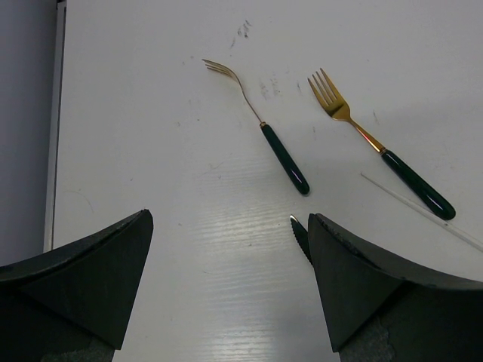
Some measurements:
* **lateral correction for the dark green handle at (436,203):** right
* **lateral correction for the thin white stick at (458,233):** right
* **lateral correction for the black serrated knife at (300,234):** right
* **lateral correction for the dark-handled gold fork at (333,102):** right
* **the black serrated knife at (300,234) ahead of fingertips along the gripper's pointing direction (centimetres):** 6.4
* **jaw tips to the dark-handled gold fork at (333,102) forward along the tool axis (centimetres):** 18.4
